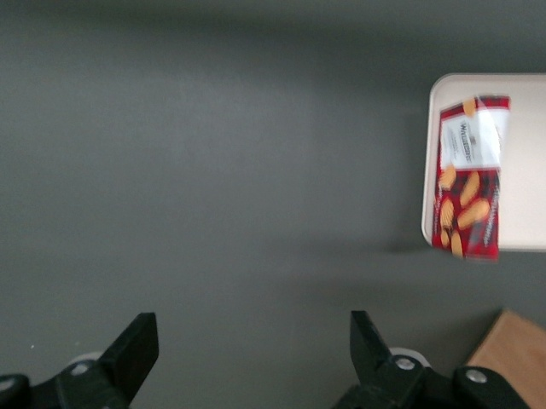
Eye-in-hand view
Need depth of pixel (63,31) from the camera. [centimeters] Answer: 51.4 cm.
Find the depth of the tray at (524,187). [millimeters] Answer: 523 mm.
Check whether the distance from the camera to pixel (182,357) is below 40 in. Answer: Yes.
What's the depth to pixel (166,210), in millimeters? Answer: 546 mm.
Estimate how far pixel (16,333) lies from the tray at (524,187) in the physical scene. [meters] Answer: 0.894 m.
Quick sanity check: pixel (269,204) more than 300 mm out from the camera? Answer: Yes.
